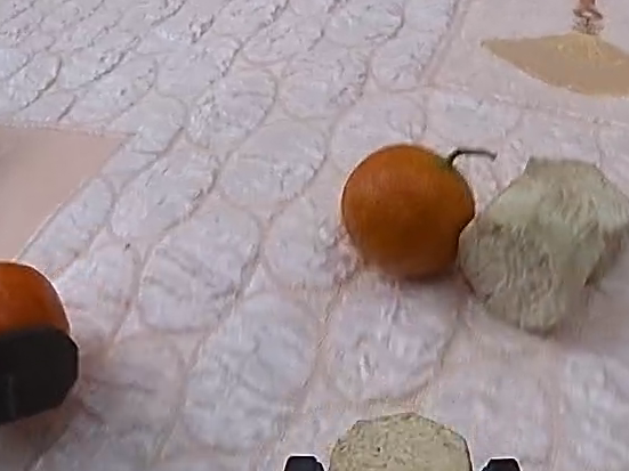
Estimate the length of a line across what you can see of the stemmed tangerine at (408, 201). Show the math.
Real size: about 3.3 cm
Edge pixels: (384, 273), (427, 147)
Apparent size = sqrt((427 - 384)^2 + (273 - 147)^2) = 133 px
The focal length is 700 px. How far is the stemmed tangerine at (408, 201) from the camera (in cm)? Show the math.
Distance from the camera = focal length * real size / apparent size = 700 * 3.3 / 133 = 17.4 cm
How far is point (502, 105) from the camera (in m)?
0.227
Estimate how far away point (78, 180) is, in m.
0.216
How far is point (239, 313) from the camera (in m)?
0.176
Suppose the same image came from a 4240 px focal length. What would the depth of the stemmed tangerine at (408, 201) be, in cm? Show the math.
Distance from the camera = focal length * real size / apparent size = 4240 * 3.3 / 133 = 105.2 cm
